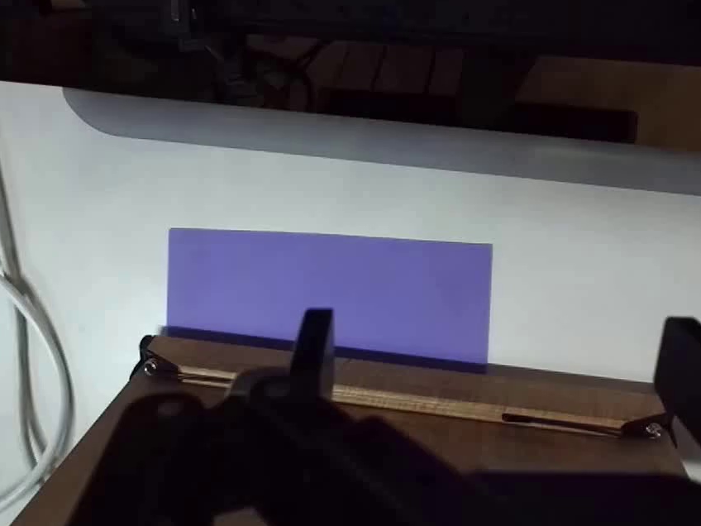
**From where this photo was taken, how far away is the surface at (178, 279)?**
50.7 centimeters.

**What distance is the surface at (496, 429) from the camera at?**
42.8 centimeters.

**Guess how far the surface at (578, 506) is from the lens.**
8.6 centimeters.

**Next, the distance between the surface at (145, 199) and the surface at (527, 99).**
93.7 centimeters.

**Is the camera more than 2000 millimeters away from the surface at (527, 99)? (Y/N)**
N.

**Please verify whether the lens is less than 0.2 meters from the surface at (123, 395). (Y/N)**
N.

